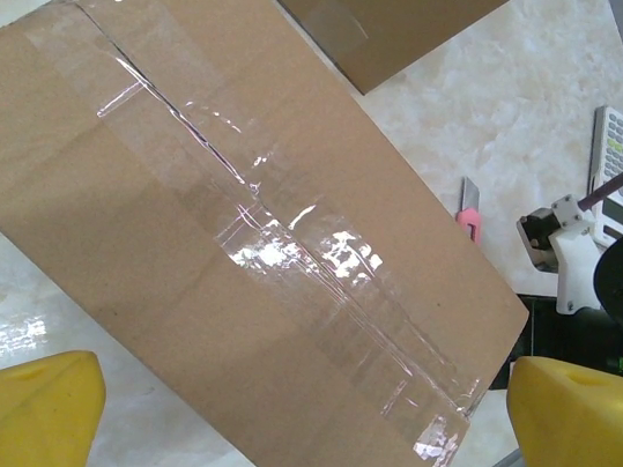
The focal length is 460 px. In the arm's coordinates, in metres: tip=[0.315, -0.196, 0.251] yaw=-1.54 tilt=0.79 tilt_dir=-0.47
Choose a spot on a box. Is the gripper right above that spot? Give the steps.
Box: at (149, 132)
Spot straight below the gripper: (214, 351)
Offset right in the image ≈ -0.027 m
Offset up in the image ≈ 0.074 m
Image right, in the arm's axes = (cos(yaw), sin(yaw)) = (cos(-1.54), sin(-1.54)) = (0.031, -1.000)
Image up, in the arm's axes = (-sin(yaw), cos(yaw)) = (1.000, 0.031)
Move = offset right × image right + offset up × image up = -0.027 × (0.031, -1.000) + 0.074 × (1.000, 0.031) = (0.073, 0.029) m
Target = tip + move = (0.315, -0.196) + (0.073, 0.029) = (0.388, -0.167) m
Length of the move = √(0.073² + 0.029²) = 0.079 m
Lined up (within 0.02 m)? 0.079 ≥ 0.02, so no
